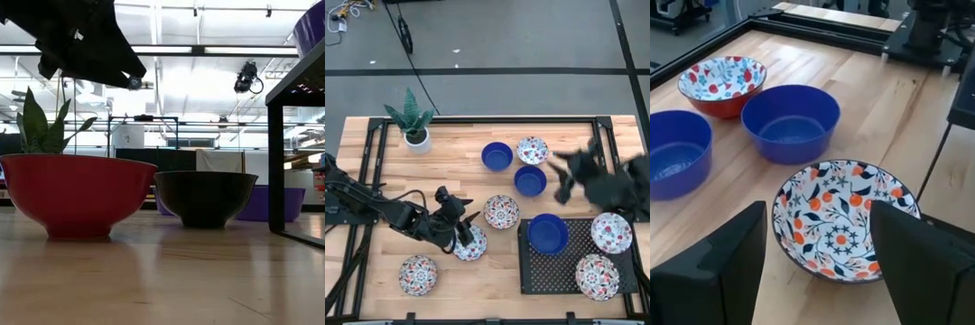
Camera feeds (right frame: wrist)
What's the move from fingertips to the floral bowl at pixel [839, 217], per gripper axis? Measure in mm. Shift 33 mm right, 91 mm down and 156 mm forward.
